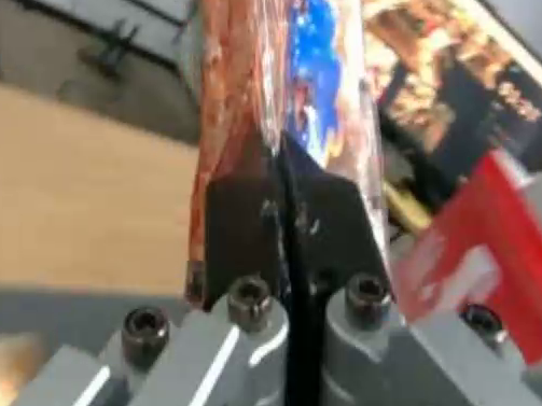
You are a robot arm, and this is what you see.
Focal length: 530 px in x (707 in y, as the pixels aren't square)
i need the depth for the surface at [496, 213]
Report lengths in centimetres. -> 41.4
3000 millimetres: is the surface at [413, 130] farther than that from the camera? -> no
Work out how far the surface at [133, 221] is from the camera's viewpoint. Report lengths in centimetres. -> 56.9
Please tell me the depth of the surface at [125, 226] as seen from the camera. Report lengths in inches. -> 21.8
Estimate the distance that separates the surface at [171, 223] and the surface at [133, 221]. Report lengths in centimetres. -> 5.9
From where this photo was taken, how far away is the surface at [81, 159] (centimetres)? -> 57.5
